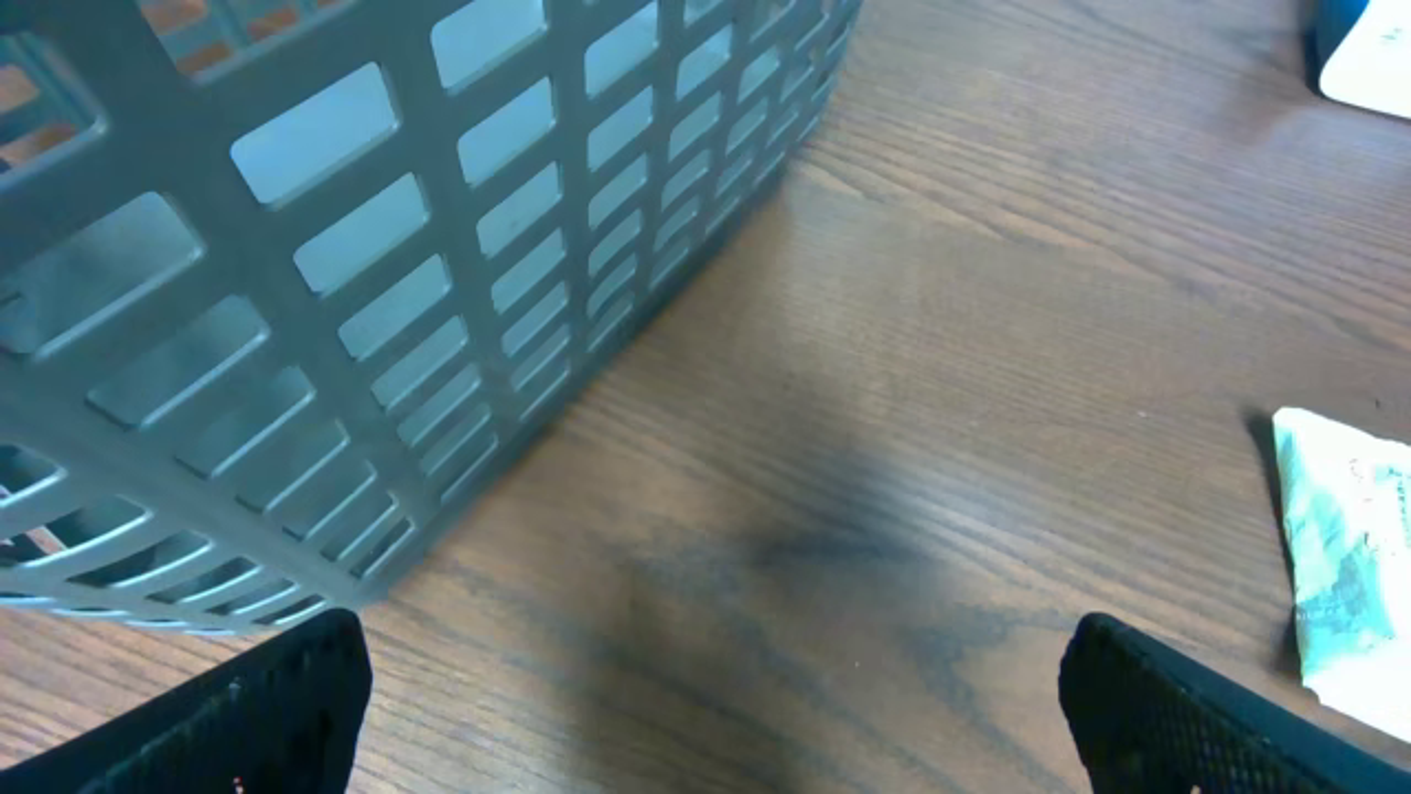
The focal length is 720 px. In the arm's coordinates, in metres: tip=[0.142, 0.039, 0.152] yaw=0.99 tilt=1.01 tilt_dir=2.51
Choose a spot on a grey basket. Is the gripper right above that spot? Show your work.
Grey basket: at (248, 228)
Spot straight below the gripper: (671, 758)
Gap right in the image: about -0.070 m
Gap up in the image: about 0.056 m
Image right, in the arm's axes = (cos(yaw), sin(yaw)) = (cos(0.99), sin(0.99)) = (0.549, 0.836)
Image up, in the arm's axes = (-sin(yaw), cos(yaw)) = (-0.836, 0.549)
Move = gap right * image right + gap up * image up = -0.070 * (0.549, 0.836) + 0.056 * (-0.836, 0.549) = (-0.085, -0.028) m
New position = tip + move = (0.142, 0.039) + (-0.085, -0.028) = (0.057, 0.011) m
Length of the move = sqrt((-0.085)^2 + (-0.028)^2) = 0.089 m
Lined up (within 0.02 m)? 0.089 >= 0.02, so no
